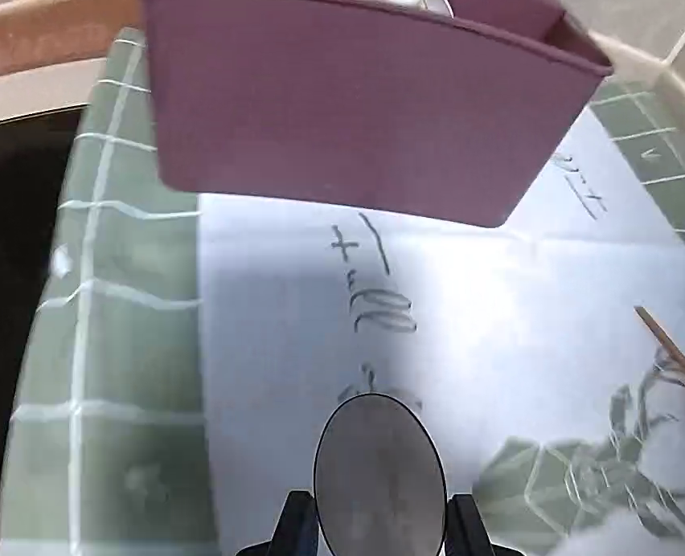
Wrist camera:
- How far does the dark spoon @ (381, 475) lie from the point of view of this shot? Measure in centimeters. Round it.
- Roughly 12 centimeters.
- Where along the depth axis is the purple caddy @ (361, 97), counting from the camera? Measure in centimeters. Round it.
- 19 centimeters, roughly.
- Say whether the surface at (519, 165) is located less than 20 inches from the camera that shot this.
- yes
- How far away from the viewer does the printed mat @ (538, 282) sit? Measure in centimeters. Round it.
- Looks like 23 centimeters.
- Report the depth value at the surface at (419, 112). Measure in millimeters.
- It's roughly 191 millimeters from the lens.
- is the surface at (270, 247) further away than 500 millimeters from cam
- no
